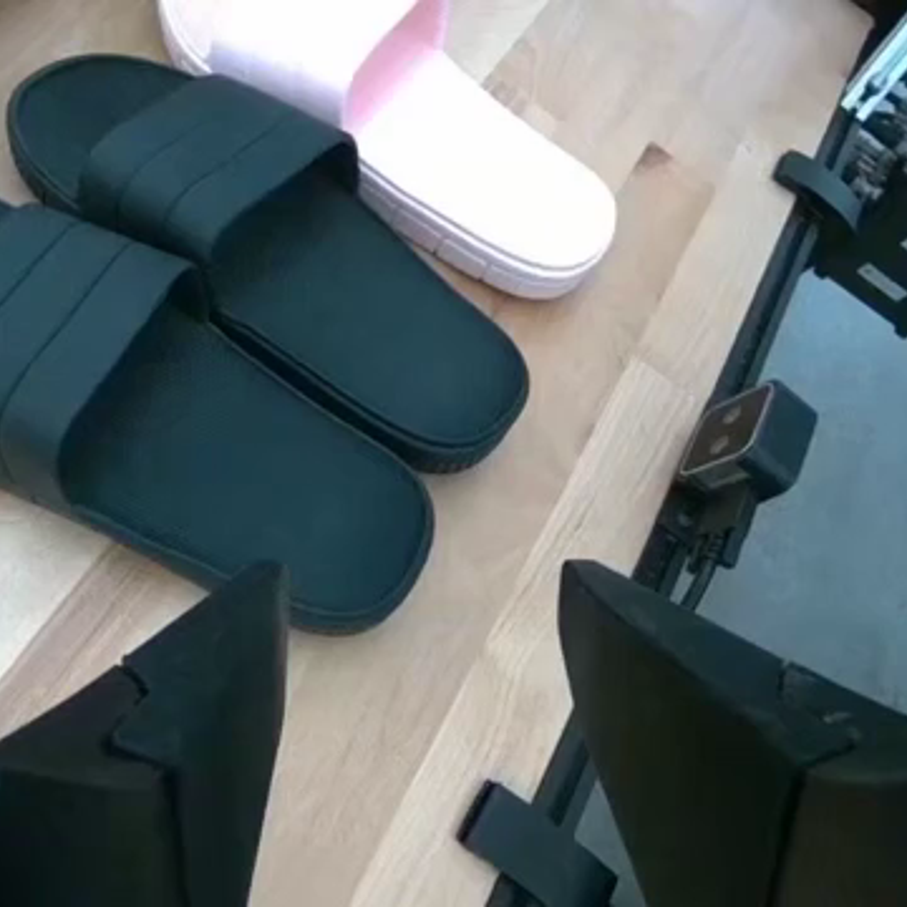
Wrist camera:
What's the approach distance from the fingertips to the wide strap seen at [210, 149], in mm? Answer in JSON.
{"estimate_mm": 223}

Calculate the tool-frame translation, excluding approach, that aligns the gripper with the pink slide seen at [479, 187]. I need it in mm. Answer in JSON. Use signs: + is left and up.
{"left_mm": -43, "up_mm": 46}

How far apart sideways are the gripper tips and the wide strap seen at [210, 149], and in what direction, in mm? Answer in JSON. Use signs: + is left.
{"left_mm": 65}

Teleop question: on the wrist feed, do I drive up or down to aim at the wide strap seen at [210, 149]? Answer in JSON.
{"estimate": "up"}

The pink slide seen at [479, 187] — how far ahead of the fingertips along the approach axis, in mm? Answer in JSON.
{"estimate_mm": 290}

